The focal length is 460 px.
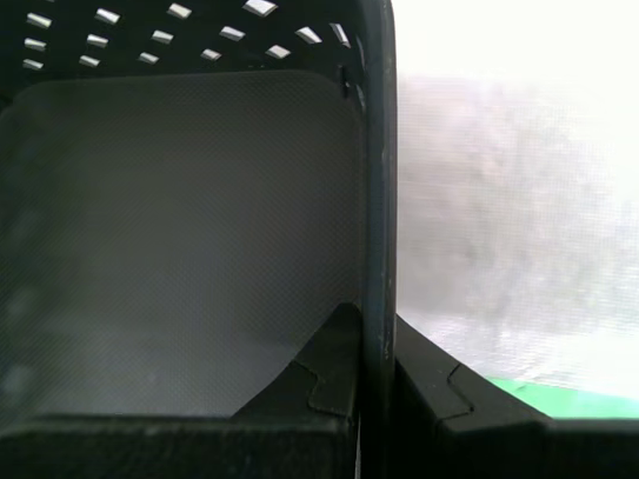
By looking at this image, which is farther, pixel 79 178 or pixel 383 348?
pixel 79 178

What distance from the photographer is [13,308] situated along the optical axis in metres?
0.17

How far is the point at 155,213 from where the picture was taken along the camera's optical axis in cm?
15.8

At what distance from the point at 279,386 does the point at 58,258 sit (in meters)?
0.14

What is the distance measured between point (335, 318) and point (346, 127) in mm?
72

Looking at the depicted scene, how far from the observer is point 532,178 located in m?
0.14

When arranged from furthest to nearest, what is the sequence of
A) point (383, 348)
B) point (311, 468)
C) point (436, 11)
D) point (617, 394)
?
1. point (436, 11)
2. point (617, 394)
3. point (383, 348)
4. point (311, 468)

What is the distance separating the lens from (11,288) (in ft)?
0.56

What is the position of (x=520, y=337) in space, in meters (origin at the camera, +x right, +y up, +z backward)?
(0.061, -0.030, -0.137)

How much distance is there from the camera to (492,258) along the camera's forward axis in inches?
5.55

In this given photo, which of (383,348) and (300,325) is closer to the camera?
(383,348)

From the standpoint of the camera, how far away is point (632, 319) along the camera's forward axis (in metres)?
0.13

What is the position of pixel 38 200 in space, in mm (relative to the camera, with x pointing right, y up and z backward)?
(-104, 14, -168)

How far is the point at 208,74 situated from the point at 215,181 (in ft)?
0.12

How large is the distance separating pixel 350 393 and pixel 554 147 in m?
0.11

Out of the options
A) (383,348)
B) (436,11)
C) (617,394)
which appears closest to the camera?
(383,348)

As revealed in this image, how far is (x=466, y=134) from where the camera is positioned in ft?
0.48

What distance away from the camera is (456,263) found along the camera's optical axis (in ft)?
0.47

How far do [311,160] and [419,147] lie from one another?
3.6 cm

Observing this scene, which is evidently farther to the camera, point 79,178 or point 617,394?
point 79,178

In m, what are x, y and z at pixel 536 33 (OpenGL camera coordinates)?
(0.069, 0.065, -0.143)

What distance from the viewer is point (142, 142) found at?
0.523 feet

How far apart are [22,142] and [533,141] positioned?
18.1 centimetres
